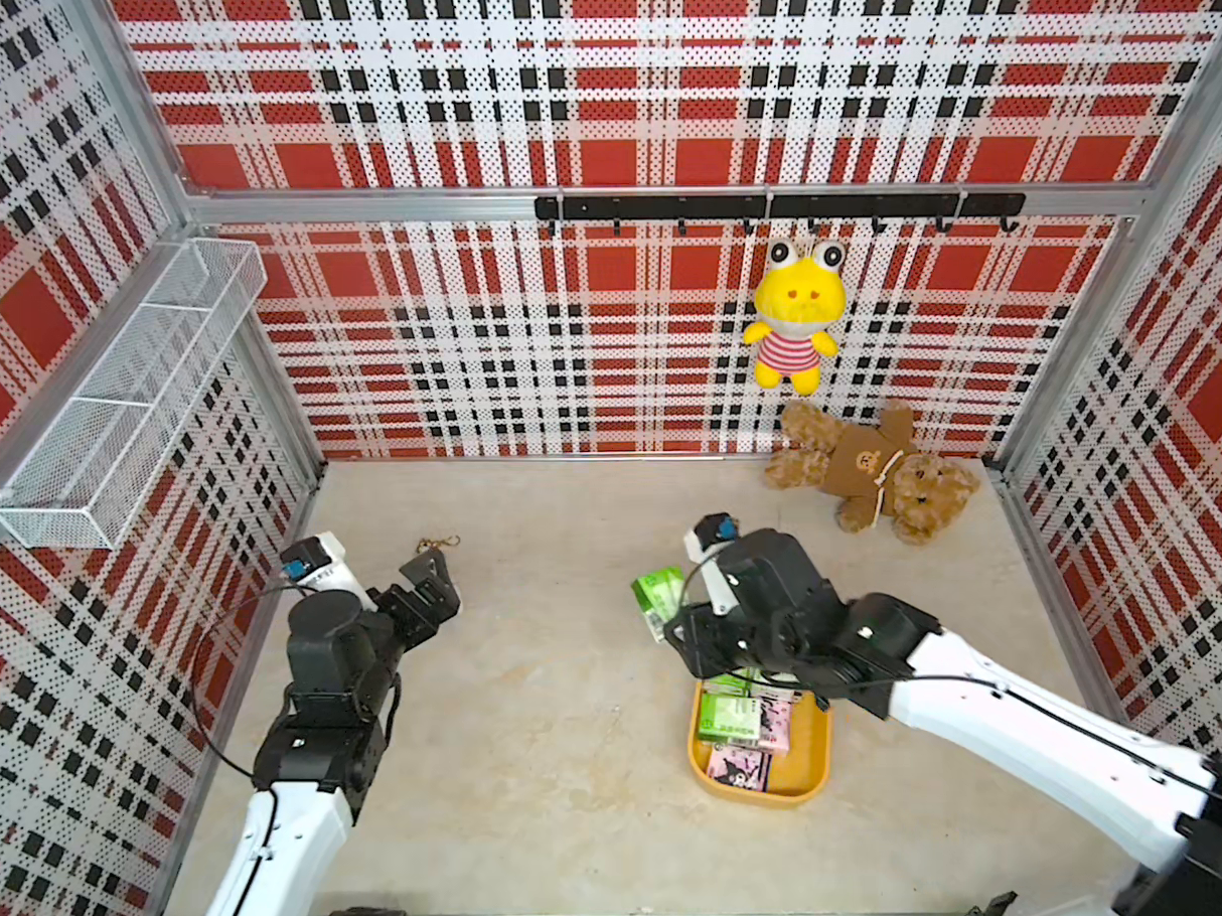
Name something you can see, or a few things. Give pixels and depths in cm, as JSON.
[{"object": "white wire mesh basket", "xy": [82, 486], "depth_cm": 69.6}]
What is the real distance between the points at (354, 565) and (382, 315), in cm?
51.5
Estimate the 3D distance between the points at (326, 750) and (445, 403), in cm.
75.1
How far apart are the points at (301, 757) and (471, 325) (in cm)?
71.3
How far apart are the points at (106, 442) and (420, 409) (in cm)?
52.6
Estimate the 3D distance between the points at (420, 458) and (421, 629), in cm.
63.5
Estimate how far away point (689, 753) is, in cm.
85.5
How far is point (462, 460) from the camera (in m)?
1.290
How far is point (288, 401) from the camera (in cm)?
116.0
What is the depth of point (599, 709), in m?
0.959
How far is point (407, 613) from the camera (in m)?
0.698
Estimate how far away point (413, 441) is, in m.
1.263
